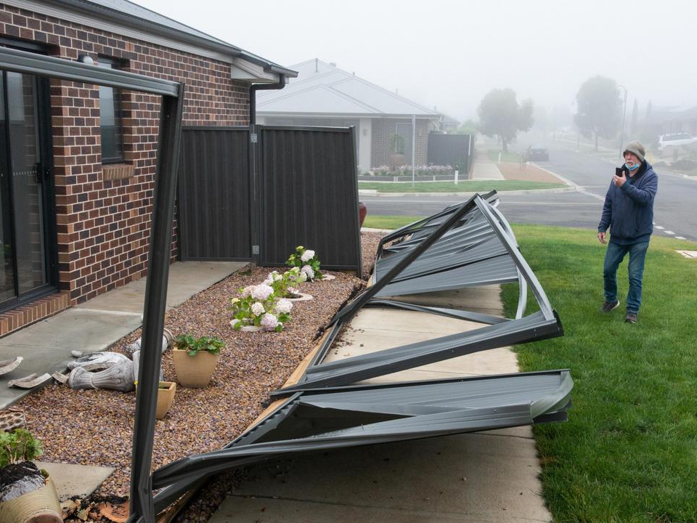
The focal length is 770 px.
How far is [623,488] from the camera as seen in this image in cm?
401

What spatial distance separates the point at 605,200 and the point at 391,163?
32.4 meters

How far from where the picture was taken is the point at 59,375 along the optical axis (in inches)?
211

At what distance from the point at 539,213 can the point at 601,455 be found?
1850cm

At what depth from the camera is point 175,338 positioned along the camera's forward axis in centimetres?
607

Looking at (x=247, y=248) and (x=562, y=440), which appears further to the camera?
(x=247, y=248)

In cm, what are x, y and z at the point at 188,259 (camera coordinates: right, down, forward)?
(-214, -2, 1044)

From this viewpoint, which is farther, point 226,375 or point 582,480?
point 226,375

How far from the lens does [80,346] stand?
6.16 metres

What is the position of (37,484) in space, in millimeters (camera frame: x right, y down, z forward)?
(-1363, 976, 3434)

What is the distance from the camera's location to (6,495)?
334 cm

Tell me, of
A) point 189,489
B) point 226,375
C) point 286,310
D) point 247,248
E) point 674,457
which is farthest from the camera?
point 247,248

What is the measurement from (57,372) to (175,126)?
3261mm

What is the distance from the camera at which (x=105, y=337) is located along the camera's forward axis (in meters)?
6.44

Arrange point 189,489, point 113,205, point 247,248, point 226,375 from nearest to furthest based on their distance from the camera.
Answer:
point 189,489
point 226,375
point 113,205
point 247,248

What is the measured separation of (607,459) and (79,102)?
5914 mm

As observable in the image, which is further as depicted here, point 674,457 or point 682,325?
point 682,325

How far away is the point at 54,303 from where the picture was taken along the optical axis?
23.6ft

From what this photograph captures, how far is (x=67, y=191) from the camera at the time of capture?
7.47 metres

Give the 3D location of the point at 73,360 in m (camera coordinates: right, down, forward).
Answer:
(-2.01, 0.72, 5.71)

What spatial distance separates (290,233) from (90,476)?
20.9 feet

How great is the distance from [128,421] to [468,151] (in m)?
40.2

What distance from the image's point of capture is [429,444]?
15.4ft
